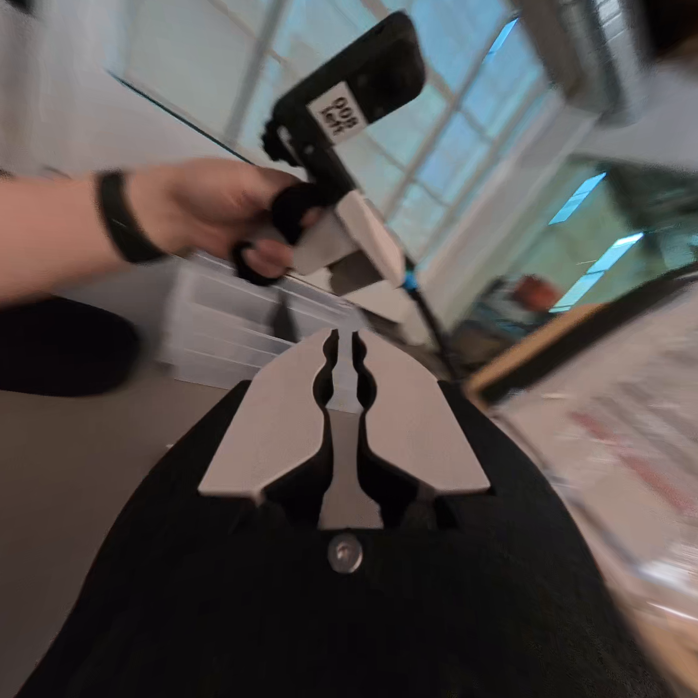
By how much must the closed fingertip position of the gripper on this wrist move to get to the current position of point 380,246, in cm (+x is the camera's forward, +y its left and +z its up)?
(1.1, -1.8, 4.8)

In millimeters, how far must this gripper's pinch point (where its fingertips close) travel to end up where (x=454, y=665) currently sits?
118

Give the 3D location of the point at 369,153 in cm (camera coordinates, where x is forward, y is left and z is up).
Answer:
(262.6, -18.4, 175.6)

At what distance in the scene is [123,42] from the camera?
180.3cm

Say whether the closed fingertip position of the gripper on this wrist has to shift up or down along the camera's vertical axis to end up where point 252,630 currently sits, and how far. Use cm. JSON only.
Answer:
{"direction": "down", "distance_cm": 4.7}

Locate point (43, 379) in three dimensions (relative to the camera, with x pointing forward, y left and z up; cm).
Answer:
(24.9, 25.9, -2.6)

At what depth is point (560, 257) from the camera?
4171mm

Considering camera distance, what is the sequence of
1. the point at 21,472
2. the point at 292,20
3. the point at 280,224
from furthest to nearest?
1. the point at 292,20
2. the point at 21,472
3. the point at 280,224

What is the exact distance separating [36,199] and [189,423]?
213 mm

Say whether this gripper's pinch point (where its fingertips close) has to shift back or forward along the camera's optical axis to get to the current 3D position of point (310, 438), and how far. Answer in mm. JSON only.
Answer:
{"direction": "back", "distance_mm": 69}

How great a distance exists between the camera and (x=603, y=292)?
4984 mm

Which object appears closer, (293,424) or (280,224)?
(293,424)

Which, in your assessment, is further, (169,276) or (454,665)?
(169,276)

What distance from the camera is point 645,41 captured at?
2025 millimetres

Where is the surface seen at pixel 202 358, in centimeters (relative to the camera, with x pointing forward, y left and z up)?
(32.5, 16.3, -1.0)

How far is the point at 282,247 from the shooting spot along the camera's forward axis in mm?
217

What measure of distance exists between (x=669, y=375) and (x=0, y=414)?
0.614m

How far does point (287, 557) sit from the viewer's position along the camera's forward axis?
4.9 centimetres

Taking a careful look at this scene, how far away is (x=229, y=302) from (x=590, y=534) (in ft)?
1.786

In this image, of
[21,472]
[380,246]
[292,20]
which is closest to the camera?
[380,246]

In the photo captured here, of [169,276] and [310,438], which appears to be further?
[169,276]

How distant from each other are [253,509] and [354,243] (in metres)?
0.140

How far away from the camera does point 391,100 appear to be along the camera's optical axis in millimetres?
207

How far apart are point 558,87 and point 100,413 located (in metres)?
4.112

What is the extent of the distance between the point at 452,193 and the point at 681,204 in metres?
2.339

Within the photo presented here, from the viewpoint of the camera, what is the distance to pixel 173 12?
1.796 m

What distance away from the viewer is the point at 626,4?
1846mm
